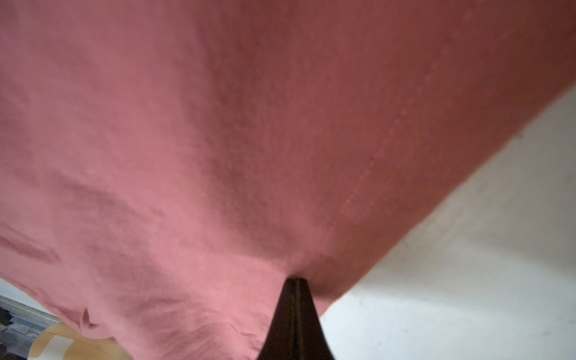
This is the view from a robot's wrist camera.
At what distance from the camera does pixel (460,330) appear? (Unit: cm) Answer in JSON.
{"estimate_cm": 8.9}
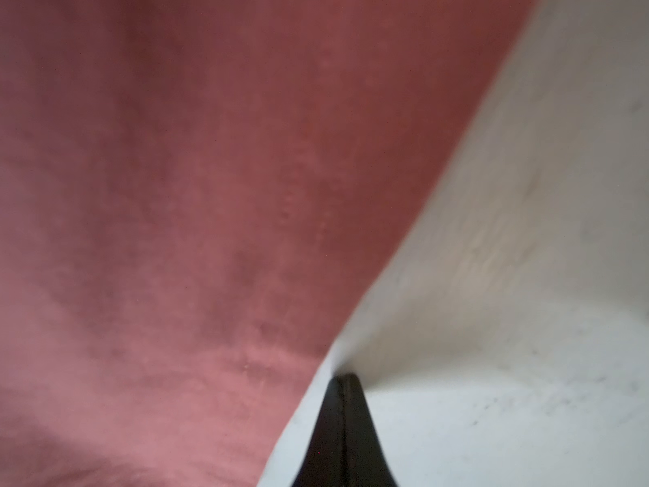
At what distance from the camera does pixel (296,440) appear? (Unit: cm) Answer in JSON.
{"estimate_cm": 6.6}
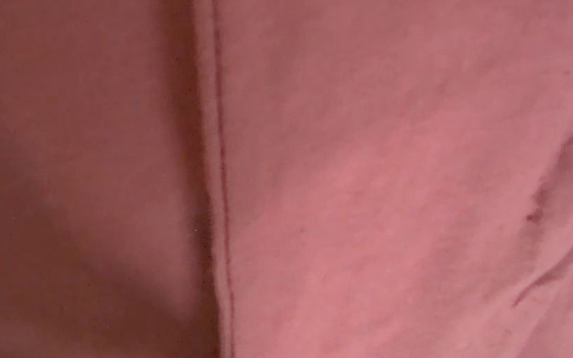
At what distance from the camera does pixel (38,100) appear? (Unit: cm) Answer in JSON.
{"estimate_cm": 6.3}
